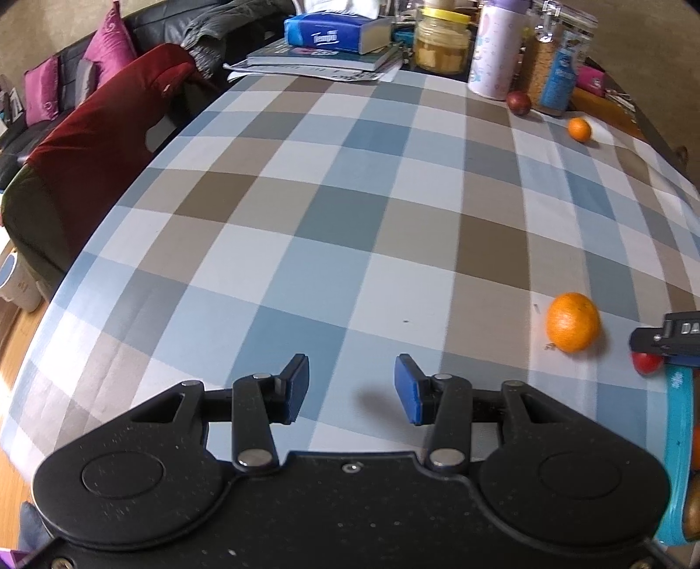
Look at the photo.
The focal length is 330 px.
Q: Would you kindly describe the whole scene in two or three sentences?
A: A robot gripper is open above a table covered with a checked cloth in blue, white and brown. Some fruit lies on the right side of the table, while jars, a bottle, a blue box and a stack of papers stand at the back. A dark sofa with pink cushions is in the background at the upper left.
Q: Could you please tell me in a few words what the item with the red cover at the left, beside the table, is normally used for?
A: Sitting on
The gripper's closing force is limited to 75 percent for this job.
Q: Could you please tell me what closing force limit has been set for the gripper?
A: 75 percent
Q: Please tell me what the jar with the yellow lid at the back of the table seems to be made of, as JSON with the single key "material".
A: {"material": "glass"}
Q: From where this photo was taken, how far away is the big orange located at (572, 323) in m?
A: ~0.180 m
